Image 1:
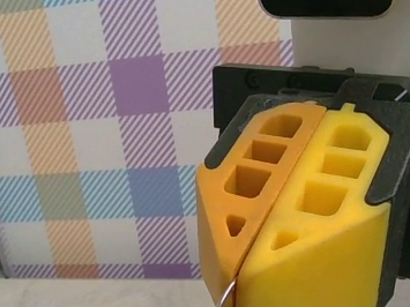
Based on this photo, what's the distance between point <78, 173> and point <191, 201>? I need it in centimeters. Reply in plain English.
Straight-line distance, point <78, 173> to point <191, 201>: 20.3 cm.
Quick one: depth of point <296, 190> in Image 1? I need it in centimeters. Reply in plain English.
The camera is separated from point <296, 190> in Image 1 by 10.7 cm.
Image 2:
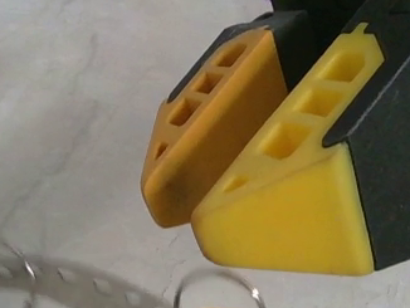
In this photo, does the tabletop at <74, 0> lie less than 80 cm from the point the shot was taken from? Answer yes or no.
Yes
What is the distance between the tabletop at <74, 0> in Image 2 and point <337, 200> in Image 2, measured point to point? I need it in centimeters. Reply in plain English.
Point <337, 200> in Image 2 lies at a distance from the tabletop at <74, 0> in Image 2 of about 50.0 cm.
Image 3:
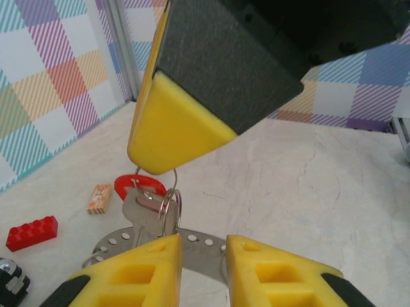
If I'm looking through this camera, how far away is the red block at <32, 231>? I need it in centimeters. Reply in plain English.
The z-distance from the camera to the red block at <32, 231> is 37.9 cm.
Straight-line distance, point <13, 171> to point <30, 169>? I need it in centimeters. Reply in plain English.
A straight line from point <13, 171> to point <30, 169> would be 3.5 cm long.
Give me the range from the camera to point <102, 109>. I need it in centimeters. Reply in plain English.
The z-distance from the camera to point <102, 109> is 74.7 cm.
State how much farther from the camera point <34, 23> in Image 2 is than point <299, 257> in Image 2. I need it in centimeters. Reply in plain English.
The difference in camera distance, point <34, 23> in Image 2 minus point <299, 257> in Image 2, is 38.5 cm.
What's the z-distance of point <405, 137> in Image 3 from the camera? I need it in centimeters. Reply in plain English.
The distance between the camera and point <405, 137> in Image 3 comes out to 52.7 cm.
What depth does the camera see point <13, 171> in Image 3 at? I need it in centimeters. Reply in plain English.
Point <13, 171> in Image 3 sits 54.0 cm from the camera.
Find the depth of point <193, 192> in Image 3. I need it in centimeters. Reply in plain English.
Point <193, 192> in Image 3 appears at a camera distance of 44.7 cm.
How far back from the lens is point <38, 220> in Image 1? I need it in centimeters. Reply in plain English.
The distance from the camera to point <38, 220> in Image 1 is 82.2 cm.
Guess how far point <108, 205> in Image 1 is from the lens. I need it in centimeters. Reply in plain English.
Point <108, 205> in Image 1 lies at roughly 78.8 cm from the camera.
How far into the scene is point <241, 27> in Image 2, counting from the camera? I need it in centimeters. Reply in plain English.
Seen from the camera, point <241, 27> in Image 2 lies at a depth of 16.3 cm.
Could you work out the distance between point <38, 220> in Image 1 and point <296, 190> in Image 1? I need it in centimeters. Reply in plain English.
The Euclidean distance from point <38, 220> in Image 1 to point <296, 190> in Image 1 measures 79.4 cm.
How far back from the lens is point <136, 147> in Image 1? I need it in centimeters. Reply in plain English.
In camera coordinates, point <136, 147> in Image 1 has a depth of 75.1 cm.
